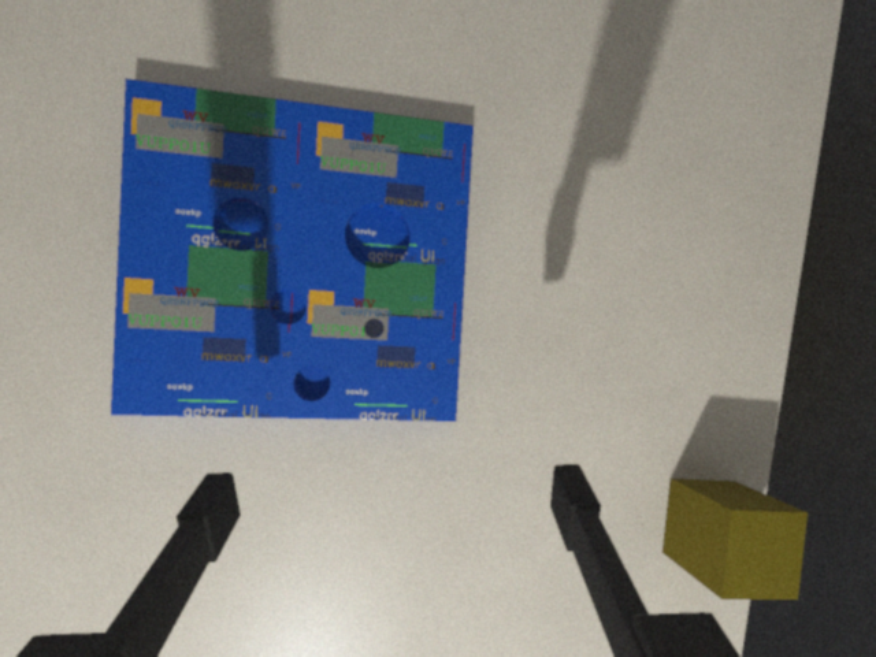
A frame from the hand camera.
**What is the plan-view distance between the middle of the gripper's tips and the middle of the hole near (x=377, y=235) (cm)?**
8.8 cm

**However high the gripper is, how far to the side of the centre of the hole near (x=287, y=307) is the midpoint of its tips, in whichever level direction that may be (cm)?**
7.1 cm

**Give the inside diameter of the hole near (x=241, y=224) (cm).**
2.1 cm

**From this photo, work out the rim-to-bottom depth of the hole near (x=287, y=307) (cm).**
0.4 cm

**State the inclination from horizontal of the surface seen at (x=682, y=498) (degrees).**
90 degrees

